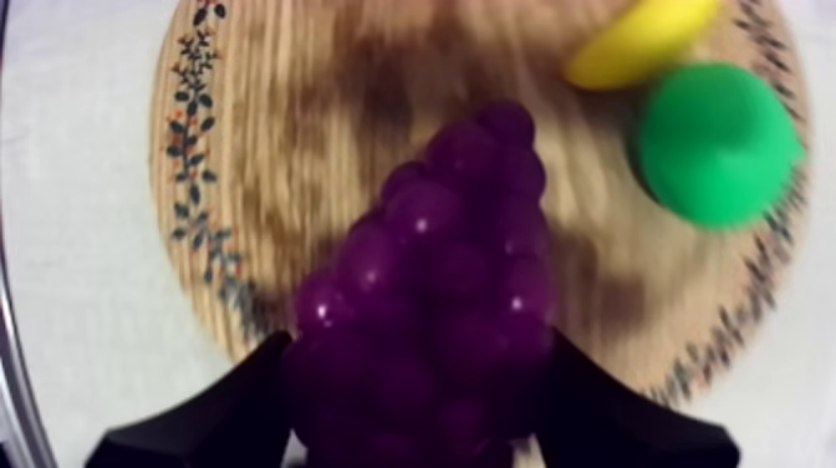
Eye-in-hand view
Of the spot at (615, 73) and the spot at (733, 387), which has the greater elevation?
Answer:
The spot at (615, 73)
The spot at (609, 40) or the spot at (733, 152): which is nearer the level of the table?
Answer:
The spot at (609, 40)
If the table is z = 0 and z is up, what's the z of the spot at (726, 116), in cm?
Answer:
5 centimetres
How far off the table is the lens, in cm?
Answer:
19 centimetres
